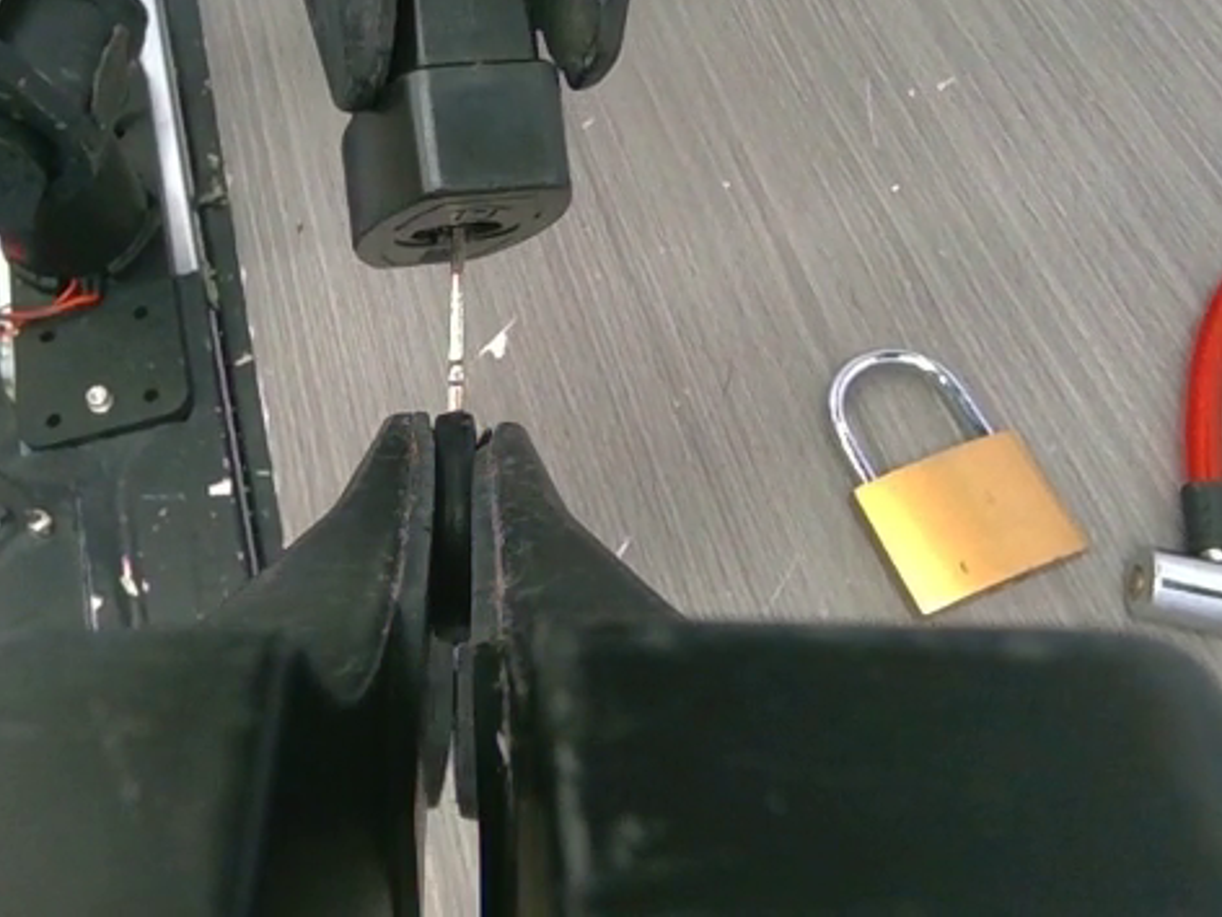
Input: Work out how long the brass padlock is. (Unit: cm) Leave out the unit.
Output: 10
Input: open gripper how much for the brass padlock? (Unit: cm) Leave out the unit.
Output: 6
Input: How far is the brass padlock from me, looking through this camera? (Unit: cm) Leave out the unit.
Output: 40
